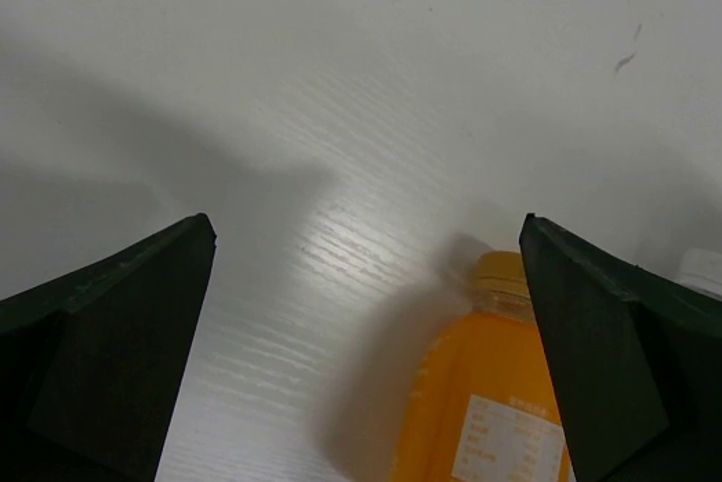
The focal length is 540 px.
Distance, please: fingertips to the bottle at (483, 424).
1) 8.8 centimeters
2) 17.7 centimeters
1
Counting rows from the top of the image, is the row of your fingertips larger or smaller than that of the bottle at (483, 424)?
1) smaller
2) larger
1
